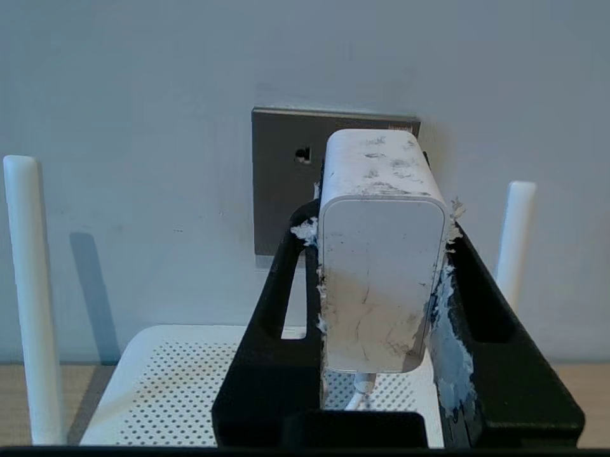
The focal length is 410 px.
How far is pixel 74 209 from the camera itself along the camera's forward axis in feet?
0.791

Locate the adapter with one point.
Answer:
(381, 254)

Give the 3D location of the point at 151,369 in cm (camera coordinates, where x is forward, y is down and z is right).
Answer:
(25.4, 8.5, -9.2)

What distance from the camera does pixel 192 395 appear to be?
238 millimetres

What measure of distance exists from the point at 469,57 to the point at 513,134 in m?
0.049

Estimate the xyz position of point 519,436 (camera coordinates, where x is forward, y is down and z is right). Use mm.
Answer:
(63, 33, 34)

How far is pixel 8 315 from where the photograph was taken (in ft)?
0.923

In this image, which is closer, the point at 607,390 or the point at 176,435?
the point at 176,435

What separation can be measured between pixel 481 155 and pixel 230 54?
0.454 ft

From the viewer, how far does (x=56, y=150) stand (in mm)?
224

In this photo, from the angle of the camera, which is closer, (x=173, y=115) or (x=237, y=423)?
(x=237, y=423)

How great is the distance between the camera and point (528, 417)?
2.46 inches

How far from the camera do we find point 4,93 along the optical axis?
0.695ft

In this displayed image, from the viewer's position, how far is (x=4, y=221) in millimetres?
247

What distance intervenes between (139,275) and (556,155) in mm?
258

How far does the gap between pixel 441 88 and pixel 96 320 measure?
0.850 ft

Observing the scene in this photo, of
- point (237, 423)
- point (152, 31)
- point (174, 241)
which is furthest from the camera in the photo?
point (174, 241)

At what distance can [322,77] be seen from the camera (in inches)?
7.90
